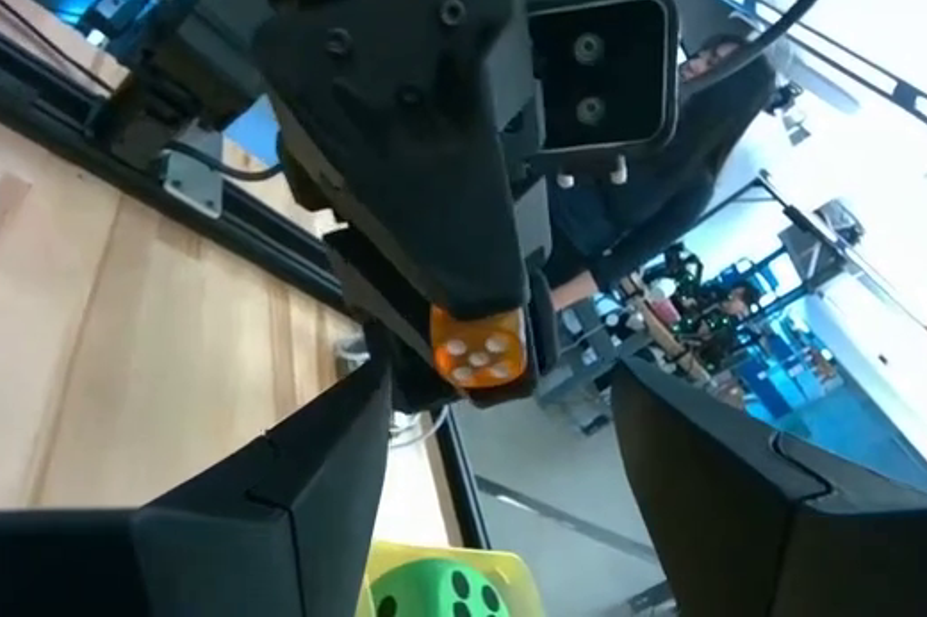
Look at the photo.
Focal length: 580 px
Fingertips to the green die, what's the distance?
a: 10.9 in
b: 5.1 in
Answer: a
